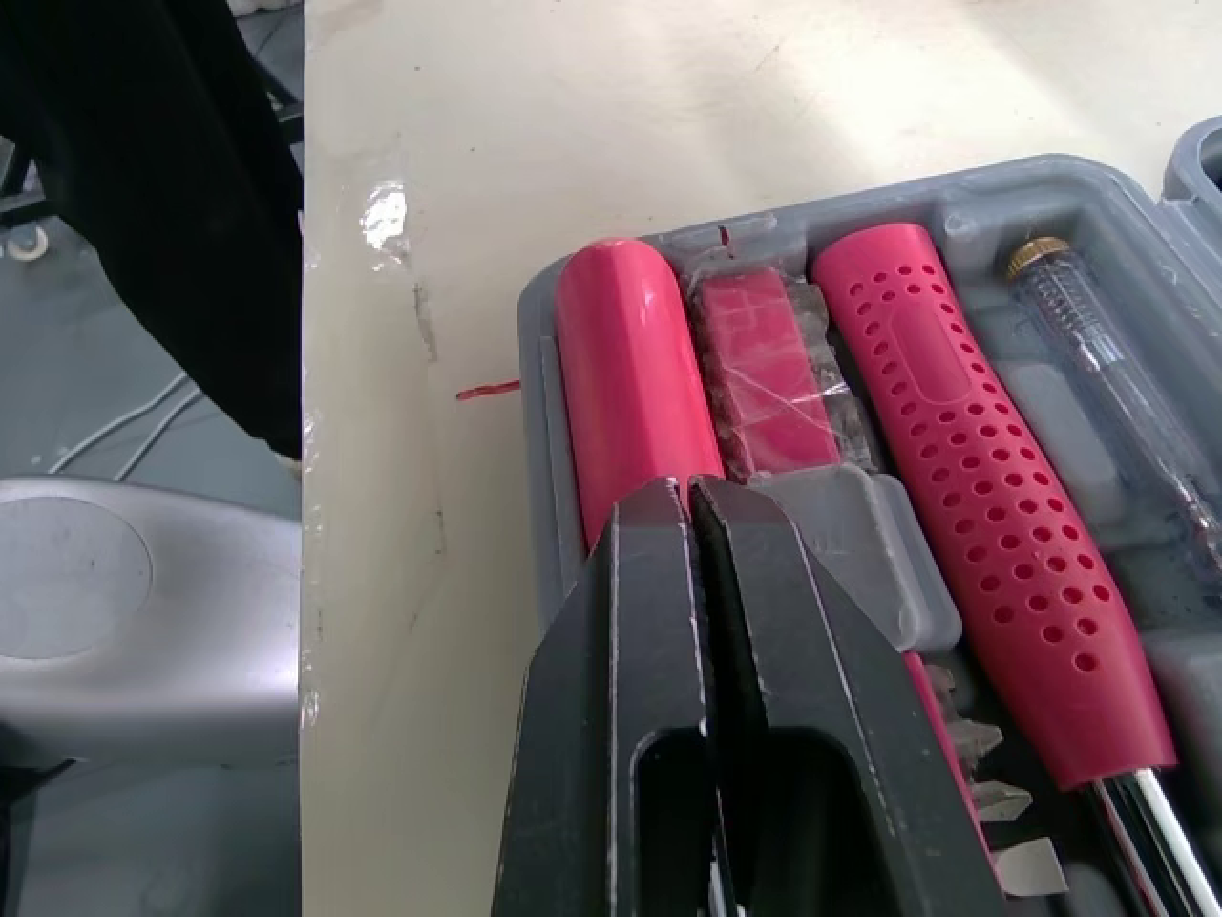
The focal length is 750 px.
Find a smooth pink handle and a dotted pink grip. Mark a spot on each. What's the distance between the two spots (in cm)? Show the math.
Smooth pink handle: at (629, 384), depth ≈ 11.4 cm
Dotted pink grip: at (993, 516), depth ≈ 11.0 cm
Offset across the image ≈ 5.8 cm
Depth offset = 11.4 - 11.0 = 0.4 cm
Total distance = √(offset across the image² + depth offset²) = √(5.8² + 0.4²) = 5.8 cm
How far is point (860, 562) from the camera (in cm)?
10.7
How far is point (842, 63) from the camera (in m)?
0.203
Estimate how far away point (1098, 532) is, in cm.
11.1
